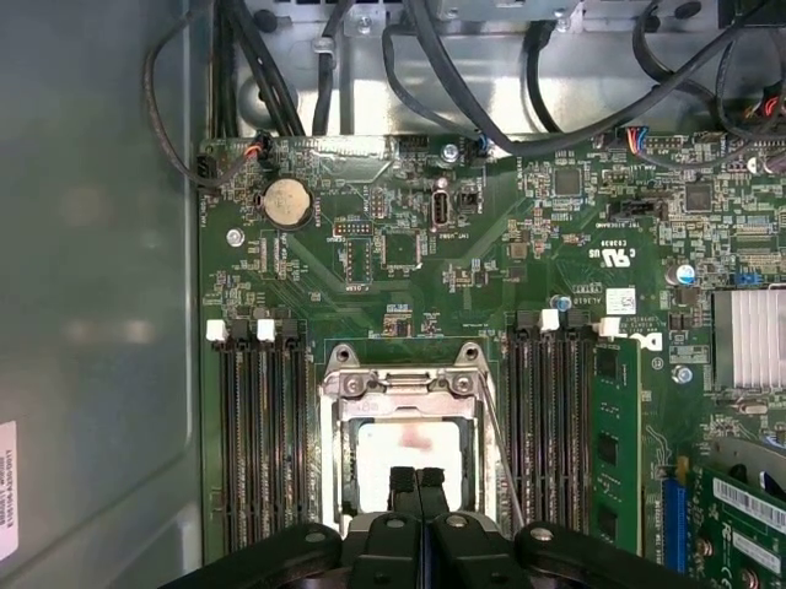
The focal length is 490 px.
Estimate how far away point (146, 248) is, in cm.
17.5
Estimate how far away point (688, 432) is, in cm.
21.1
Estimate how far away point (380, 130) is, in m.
0.23
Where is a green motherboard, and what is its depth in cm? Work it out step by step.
Location: (577, 264)
Edge pixels: (202, 345), (717, 356)
Apparent size = √((717 − 202)² + (356 − 345)²) = 515 px
Physical size ≈ 22.5 cm
Depth = focal length × physical size ÷ apparent size = 490 × 22.5 ÷ 515 = 21.4 cm
